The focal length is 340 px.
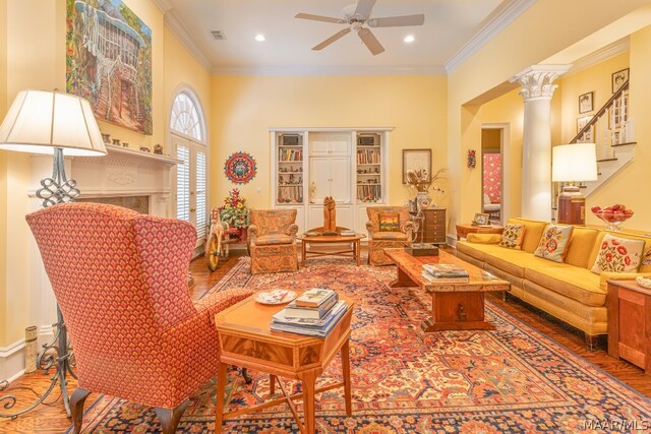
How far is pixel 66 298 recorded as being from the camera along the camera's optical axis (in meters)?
1.52

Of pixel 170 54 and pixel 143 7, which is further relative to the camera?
pixel 170 54

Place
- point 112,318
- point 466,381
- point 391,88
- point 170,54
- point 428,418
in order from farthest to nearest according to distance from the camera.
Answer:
point 391,88, point 170,54, point 466,381, point 428,418, point 112,318

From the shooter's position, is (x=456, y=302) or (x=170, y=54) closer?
(x=456, y=302)

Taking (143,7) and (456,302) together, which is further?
(143,7)

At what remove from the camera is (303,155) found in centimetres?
721

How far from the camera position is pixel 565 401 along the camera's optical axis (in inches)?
76.0

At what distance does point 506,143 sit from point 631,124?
2.47m

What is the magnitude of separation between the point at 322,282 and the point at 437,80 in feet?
17.0

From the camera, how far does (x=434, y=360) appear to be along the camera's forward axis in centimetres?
244

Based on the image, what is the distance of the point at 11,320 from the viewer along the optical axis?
220 cm

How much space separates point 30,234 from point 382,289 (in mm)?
3362

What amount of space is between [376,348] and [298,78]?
5.97 meters

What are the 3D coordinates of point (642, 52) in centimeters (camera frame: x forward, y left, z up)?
(472, -439, 228)

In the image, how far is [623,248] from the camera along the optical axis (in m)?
2.78

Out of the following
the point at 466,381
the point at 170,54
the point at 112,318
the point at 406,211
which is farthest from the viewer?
the point at 406,211

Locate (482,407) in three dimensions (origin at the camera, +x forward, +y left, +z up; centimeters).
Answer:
(190, -88, -106)

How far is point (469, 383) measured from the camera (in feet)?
7.01

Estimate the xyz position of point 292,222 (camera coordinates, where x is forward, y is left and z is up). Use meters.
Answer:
(5.68, 0.55, -0.08)

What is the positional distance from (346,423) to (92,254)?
1451 mm

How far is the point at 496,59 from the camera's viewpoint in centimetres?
522

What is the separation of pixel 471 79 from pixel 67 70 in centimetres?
588

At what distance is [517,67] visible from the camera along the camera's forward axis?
15.4ft
